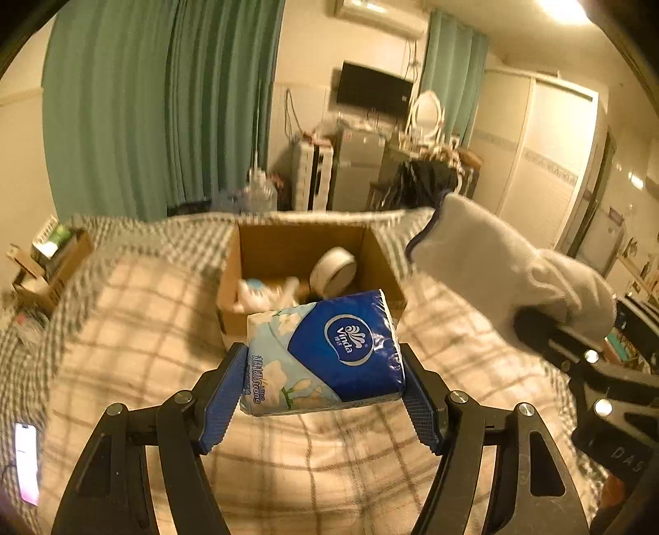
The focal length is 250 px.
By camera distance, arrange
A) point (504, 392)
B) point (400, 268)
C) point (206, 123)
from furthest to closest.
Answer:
point (206, 123)
point (400, 268)
point (504, 392)

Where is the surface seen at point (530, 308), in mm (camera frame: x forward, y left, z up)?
(89, -100, -13)

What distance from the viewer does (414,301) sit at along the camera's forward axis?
1.316 ft

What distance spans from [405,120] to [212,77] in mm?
1850

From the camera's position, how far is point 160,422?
56 millimetres

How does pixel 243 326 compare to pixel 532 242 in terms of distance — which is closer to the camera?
pixel 243 326

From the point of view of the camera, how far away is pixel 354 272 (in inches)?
16.72

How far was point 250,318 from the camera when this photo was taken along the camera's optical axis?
4.94 inches

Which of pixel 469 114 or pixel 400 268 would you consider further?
pixel 469 114

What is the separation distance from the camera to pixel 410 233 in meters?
0.502

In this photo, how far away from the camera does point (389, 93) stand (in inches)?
72.25

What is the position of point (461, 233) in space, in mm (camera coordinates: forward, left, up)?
(119, -76, 26)

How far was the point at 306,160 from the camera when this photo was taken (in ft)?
5.849

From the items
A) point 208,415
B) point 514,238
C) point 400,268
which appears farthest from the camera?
point 400,268

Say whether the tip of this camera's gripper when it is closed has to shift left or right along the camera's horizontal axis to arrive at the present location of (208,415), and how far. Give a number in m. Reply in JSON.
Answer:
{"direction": "left", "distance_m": 0.035}

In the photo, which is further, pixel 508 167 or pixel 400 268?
pixel 508 167

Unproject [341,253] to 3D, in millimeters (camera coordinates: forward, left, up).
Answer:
(396, -34, 44)

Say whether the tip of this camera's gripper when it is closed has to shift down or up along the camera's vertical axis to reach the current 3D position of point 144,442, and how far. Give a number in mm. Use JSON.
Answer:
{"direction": "down", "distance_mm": 17}

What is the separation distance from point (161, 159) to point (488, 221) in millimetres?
2312

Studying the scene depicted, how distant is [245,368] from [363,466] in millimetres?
197

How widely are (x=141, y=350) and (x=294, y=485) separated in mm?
219

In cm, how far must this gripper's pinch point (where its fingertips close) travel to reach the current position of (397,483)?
17.7

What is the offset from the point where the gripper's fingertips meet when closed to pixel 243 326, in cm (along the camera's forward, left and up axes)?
(13.2, 8.2, -1.3)

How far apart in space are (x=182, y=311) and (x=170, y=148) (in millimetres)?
2148

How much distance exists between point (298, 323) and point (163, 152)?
2339 millimetres

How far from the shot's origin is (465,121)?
2114 millimetres

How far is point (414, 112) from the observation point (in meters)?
1.978
